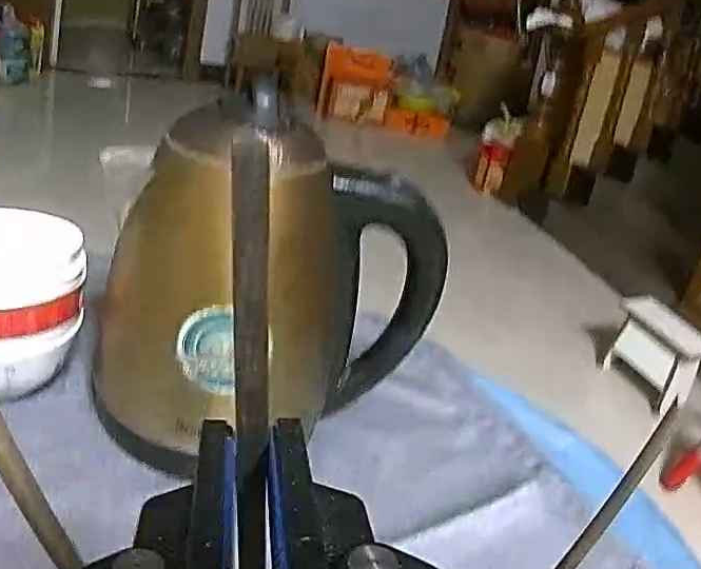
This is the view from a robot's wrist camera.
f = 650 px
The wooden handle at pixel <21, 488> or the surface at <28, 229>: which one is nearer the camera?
The wooden handle at pixel <21, 488>.

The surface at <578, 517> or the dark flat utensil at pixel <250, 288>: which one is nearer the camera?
The dark flat utensil at pixel <250, 288>.

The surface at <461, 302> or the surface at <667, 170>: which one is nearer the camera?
The surface at <461, 302>.

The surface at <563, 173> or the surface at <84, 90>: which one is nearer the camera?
The surface at <563, 173>.

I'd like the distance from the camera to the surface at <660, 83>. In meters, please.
Approximately 3.06 m.

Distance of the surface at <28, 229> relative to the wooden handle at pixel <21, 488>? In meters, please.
Approximately 0.33 m.

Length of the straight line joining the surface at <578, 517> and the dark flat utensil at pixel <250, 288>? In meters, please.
Approximately 0.39 m.

